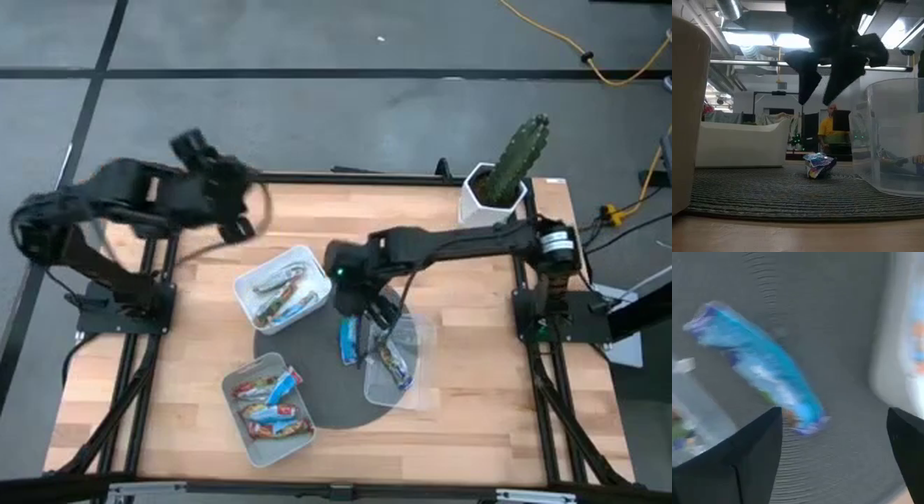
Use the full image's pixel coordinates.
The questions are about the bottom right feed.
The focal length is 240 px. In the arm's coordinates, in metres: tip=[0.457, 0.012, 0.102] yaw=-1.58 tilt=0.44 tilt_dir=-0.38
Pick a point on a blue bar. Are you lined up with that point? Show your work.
Blue bar: at (760, 365)
Where the gripper would land: (806, 410)
Error right in the picture ~ -0.037 m
Error up in the picture ~ 0.036 m
Picture right, in the arm's axes = (cos(yaw), sin(yaw)) = (cos(-1.58), sin(-1.58)) = (-0.009, -1.000)
Picture up, in the arm's axes = (-sin(yaw), cos(yaw)) = (1.000, -0.009)
Move = error right * picture right + error up * picture up = -0.037 * (-0.009, -1.000) + 0.036 * (1.000, -0.009) = (0.036, 0.037) m
Target = tip + move = (0.457, 0.012) + (0.036, 0.037) = (0.493, 0.049) m
Distance to move = sqrt(0.036**2 + 0.037**2) = 0.052 m
Lined up (within 0.02 m)? 0.052 >= 0.02, so no
